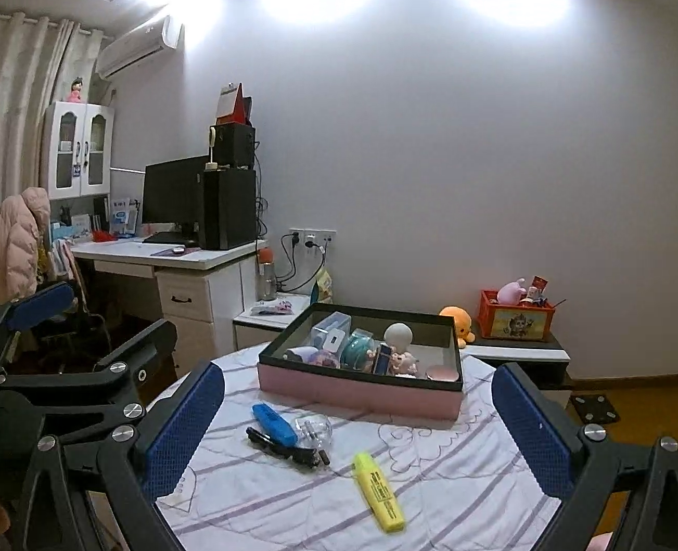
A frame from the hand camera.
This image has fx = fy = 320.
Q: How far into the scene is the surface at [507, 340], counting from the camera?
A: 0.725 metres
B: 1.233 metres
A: B: 1.233 metres
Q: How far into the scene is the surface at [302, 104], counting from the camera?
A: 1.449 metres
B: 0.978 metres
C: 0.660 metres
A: A: 1.449 metres
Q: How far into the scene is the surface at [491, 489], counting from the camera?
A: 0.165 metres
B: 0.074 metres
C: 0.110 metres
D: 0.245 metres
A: D: 0.245 metres
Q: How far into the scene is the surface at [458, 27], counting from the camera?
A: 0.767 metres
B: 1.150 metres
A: B: 1.150 metres
